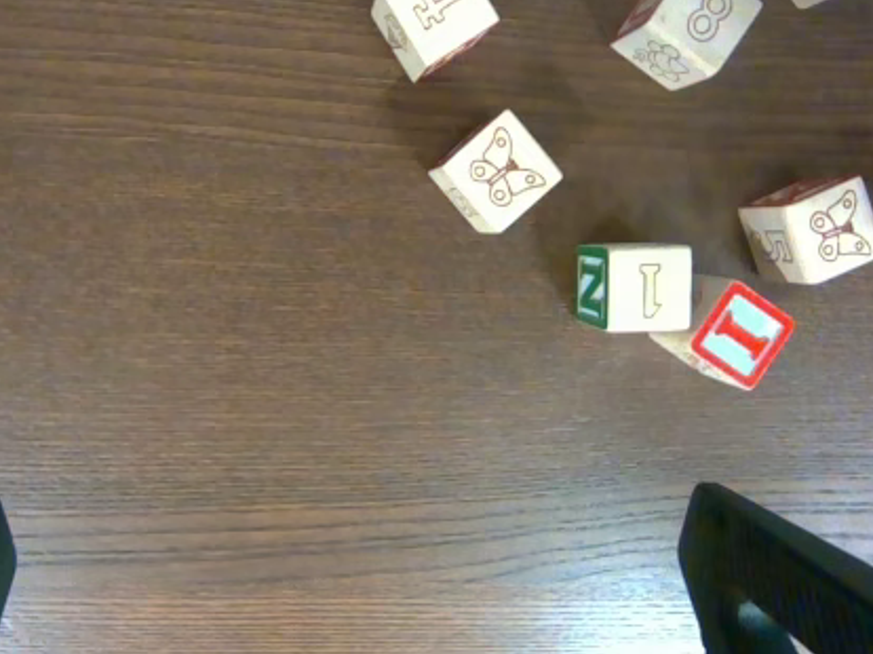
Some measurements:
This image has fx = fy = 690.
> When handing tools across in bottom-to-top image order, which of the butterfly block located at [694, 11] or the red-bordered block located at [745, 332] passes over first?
The red-bordered block.
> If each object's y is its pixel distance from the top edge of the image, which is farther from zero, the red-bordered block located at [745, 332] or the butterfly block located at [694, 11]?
The red-bordered block.
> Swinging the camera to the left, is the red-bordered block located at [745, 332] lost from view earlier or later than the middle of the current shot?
Earlier.
